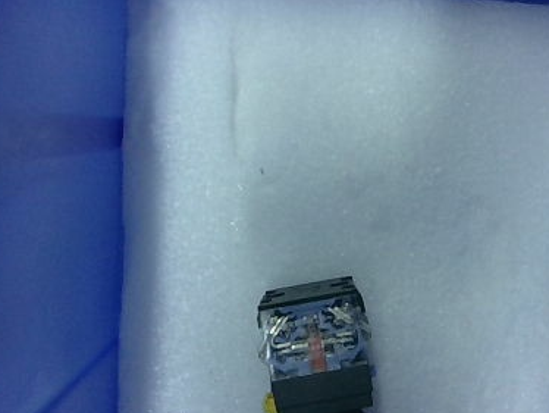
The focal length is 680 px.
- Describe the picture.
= A small component with black ends and a clear middle sits on a white padded surface, with a blue surface along the left side.
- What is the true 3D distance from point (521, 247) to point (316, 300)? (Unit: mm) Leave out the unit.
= 79
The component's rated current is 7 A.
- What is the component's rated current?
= The component's rated current is 7 A.
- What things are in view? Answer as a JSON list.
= ["black and clear component", "white padded surface", "blue surface"]
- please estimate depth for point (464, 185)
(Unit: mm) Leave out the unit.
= 237
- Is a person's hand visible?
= No, there is no hand in view.
